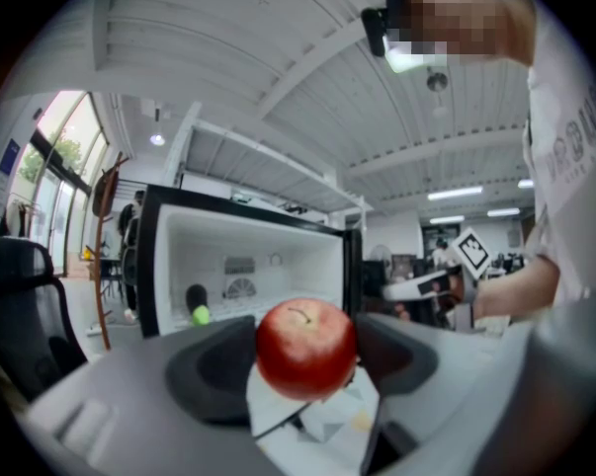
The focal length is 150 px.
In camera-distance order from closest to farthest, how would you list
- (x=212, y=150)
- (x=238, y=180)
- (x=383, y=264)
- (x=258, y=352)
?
(x=258, y=352) → (x=383, y=264) → (x=212, y=150) → (x=238, y=180)

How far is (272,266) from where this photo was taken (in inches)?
18.42

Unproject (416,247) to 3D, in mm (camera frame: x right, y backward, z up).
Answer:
(3642, -3827, -267)

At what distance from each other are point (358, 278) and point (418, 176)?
353.2cm

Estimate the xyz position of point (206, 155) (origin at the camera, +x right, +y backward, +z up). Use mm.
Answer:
(-640, -879, 575)

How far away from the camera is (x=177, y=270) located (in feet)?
0.922

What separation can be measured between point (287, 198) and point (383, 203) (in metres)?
3.374

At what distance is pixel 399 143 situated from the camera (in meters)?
1.811

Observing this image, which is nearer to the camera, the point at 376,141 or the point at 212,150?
the point at 212,150

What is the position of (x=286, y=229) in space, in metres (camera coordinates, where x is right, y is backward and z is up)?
(-0.021, -0.259, 0.015)

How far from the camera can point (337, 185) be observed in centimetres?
235.3

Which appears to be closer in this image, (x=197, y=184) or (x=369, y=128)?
(x=369, y=128)

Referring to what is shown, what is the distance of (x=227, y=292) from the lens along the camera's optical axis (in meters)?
0.358

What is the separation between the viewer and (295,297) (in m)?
0.364

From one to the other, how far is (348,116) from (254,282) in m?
2.133

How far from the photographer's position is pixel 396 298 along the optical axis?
187 millimetres

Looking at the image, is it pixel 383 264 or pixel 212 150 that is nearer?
pixel 383 264

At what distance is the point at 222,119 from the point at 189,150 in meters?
0.899

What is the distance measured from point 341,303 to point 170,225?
0.395 metres

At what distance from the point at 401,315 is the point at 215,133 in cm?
106.1

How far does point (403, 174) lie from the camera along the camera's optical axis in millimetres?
2562

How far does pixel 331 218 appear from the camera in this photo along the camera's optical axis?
7.546 feet

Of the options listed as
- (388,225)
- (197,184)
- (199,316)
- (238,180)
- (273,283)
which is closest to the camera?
(199,316)
